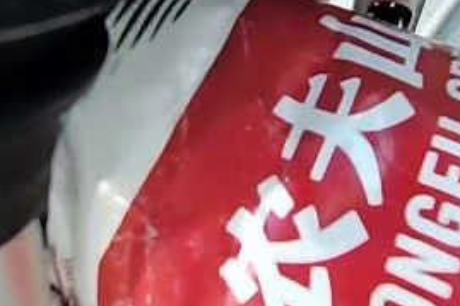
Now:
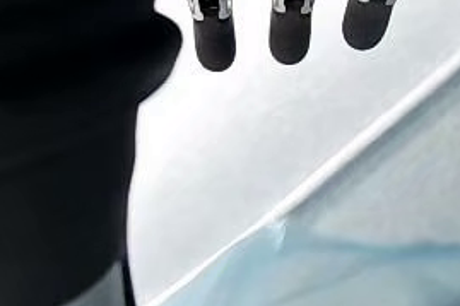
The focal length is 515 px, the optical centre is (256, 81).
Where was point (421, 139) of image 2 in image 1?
out of view
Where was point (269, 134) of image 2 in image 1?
hidden
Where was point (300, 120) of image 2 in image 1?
hidden
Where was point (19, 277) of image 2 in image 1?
on the gripper
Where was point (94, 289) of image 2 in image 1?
on the gripper
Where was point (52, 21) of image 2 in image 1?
on the gripper
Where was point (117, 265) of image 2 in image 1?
on the gripper
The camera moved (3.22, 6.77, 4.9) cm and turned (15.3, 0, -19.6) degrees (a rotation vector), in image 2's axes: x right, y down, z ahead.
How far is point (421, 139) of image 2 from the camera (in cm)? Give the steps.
Match in image 1: out of view, so can't triangulate
Depth by eye ≈ 27.4 cm
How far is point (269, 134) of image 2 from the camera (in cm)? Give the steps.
Match in image 1: hidden, so can't triangulate
Depth by eye ≈ 25.3 cm
